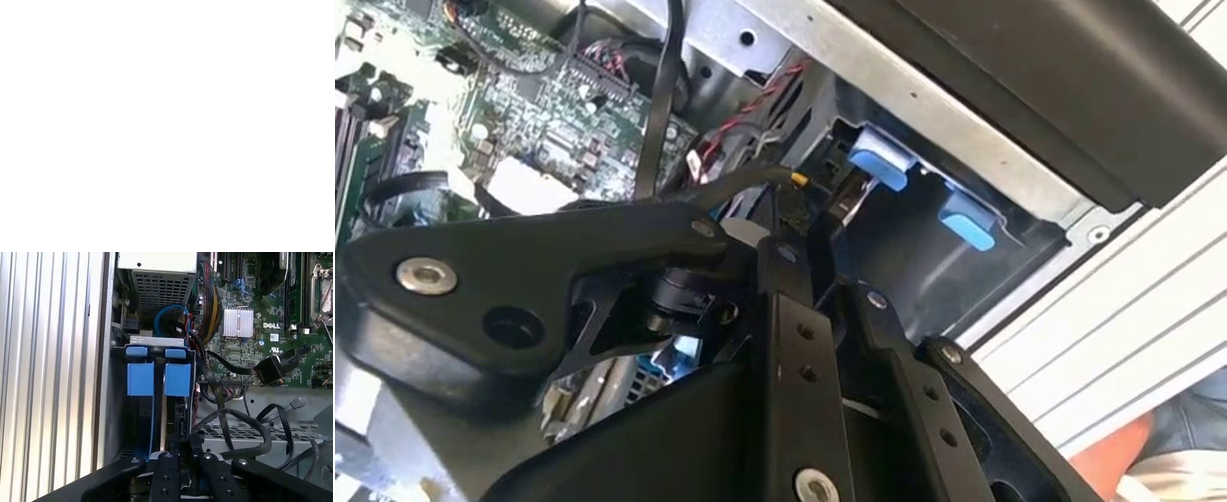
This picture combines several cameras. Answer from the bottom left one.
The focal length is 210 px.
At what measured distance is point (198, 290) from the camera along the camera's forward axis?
0.286m

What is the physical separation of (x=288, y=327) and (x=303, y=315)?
3.2cm

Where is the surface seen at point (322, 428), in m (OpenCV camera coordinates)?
(0.202, 0.063, 0.265)

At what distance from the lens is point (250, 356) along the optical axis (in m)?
0.307

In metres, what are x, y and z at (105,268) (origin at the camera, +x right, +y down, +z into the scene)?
(-0.047, -0.085, 0.156)

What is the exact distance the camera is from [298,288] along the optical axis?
287 mm

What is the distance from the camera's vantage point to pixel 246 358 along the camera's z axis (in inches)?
12.08

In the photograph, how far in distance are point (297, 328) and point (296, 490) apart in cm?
28.1

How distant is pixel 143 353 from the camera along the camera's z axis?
0.537ft

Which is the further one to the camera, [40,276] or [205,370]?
[40,276]

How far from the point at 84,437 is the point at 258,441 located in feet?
0.815

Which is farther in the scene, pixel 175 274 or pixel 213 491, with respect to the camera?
pixel 175 274

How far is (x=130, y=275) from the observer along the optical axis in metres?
0.169

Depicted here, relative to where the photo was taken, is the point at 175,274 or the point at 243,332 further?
the point at 243,332

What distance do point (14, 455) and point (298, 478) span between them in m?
0.374

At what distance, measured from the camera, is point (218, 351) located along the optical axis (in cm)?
30.6

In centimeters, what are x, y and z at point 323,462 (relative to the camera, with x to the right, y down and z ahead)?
(14.3, 7.6, 18.6)

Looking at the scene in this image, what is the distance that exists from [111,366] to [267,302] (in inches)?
10.50

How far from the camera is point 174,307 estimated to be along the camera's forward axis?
8.70 inches

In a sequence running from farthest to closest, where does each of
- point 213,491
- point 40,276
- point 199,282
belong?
point 40,276, point 199,282, point 213,491

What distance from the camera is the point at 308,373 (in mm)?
311

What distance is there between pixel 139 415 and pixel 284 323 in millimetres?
259

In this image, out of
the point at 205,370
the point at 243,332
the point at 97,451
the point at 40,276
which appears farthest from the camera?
the point at 40,276
